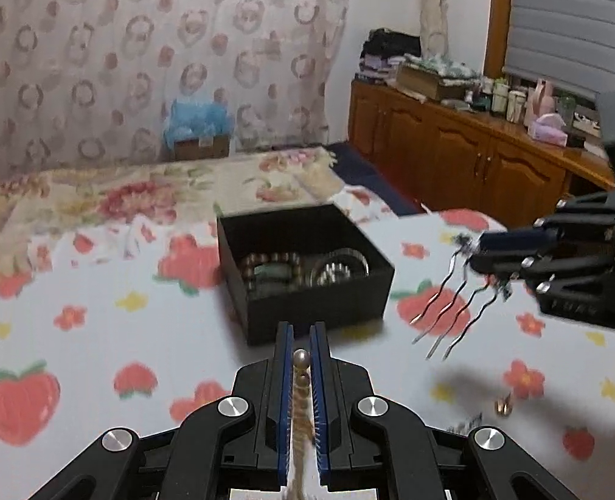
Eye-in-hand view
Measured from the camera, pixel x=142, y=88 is 1.77 meters away.
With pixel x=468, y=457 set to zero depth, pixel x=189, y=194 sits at 1.11 meters.
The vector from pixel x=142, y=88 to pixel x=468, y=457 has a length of 2.16 meters.
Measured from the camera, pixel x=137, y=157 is 1.95 meters away.
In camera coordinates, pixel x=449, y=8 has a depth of 1.82 meters.
